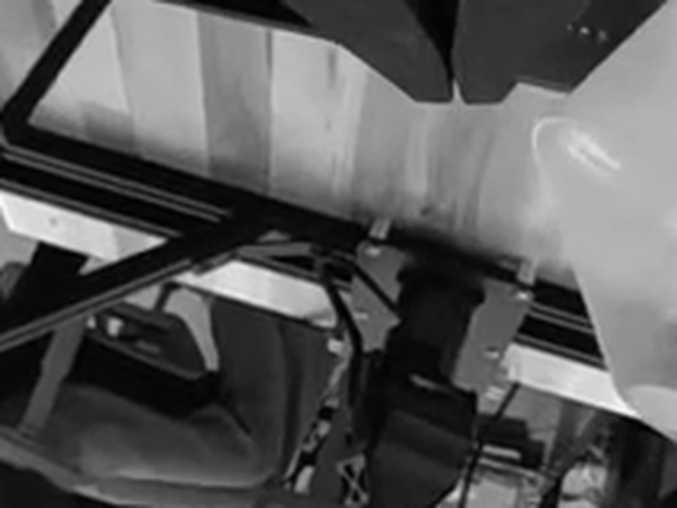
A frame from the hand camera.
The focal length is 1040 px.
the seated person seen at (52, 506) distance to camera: 172 centimetres
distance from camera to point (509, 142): 60 centimetres
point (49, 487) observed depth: 173 centimetres
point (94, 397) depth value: 180 centimetres
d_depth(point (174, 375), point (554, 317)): 114 centimetres
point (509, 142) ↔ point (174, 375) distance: 135 centimetres
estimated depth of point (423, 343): 71 centimetres
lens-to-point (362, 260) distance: 73 centimetres
